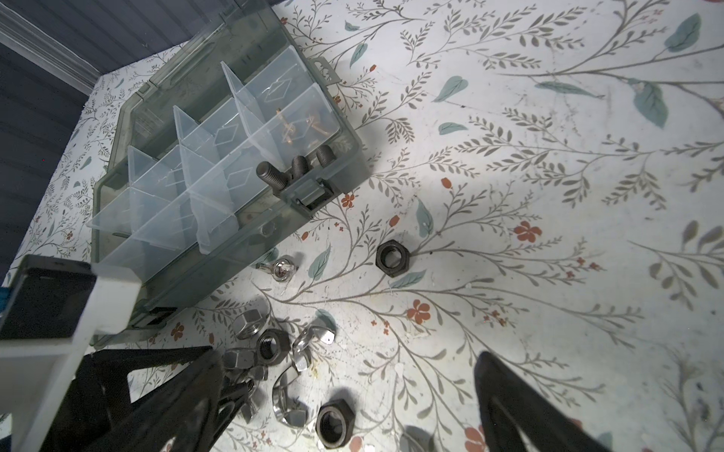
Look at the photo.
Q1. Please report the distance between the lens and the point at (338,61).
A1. about 29.3 centimetres

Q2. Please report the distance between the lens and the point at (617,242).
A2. about 15.5 centimetres

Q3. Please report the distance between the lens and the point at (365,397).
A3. about 18.0 centimetres

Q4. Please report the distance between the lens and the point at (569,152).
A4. about 17.8 centimetres

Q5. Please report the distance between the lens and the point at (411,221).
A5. about 20.6 centimetres

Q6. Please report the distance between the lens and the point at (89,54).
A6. about 56.0 centimetres

